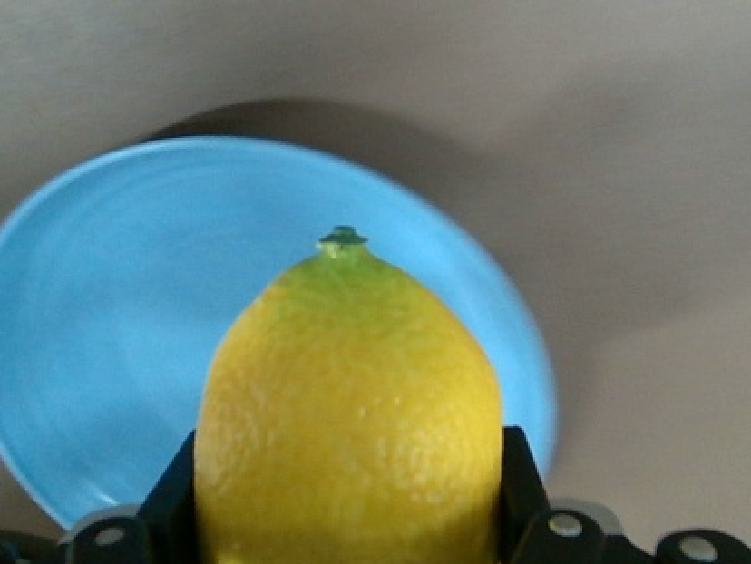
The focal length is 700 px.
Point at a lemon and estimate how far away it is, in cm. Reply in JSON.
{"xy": [345, 443], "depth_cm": 12.2}
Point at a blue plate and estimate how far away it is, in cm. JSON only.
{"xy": [93, 303], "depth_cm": 25.8}
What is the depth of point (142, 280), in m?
0.255
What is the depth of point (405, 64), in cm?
22.2
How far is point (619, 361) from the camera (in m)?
0.256
